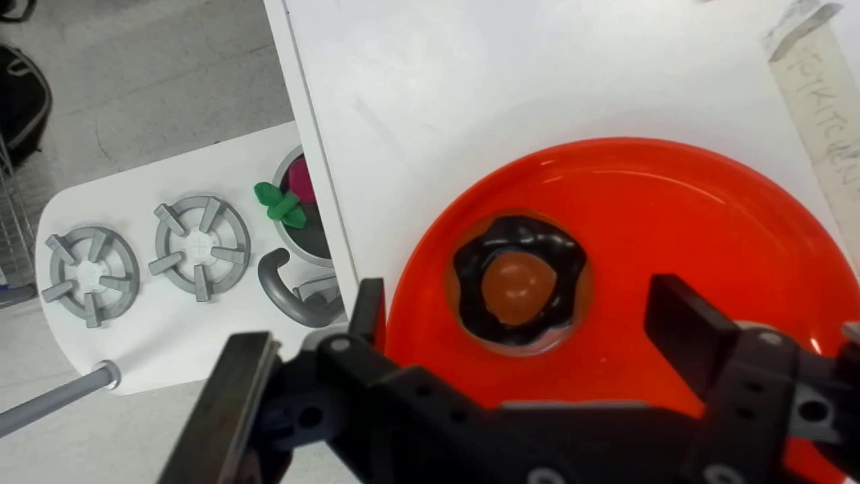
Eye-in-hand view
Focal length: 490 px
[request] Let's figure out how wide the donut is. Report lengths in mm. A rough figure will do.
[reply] The donut has a width of 62 mm.
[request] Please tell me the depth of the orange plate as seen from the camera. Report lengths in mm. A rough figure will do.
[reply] Along the camera's viewing axis, the orange plate is 203 mm out.
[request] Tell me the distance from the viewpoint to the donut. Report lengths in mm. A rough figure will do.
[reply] The camera is separated from the donut by 203 mm.
